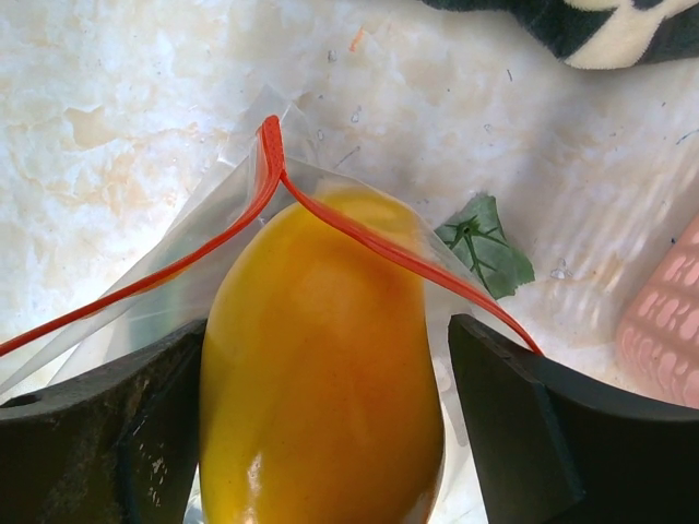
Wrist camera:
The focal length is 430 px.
1. How far is the yellow mango @ 321,428 from where the picture was taken in cm? Round it.
Close to 10 cm.
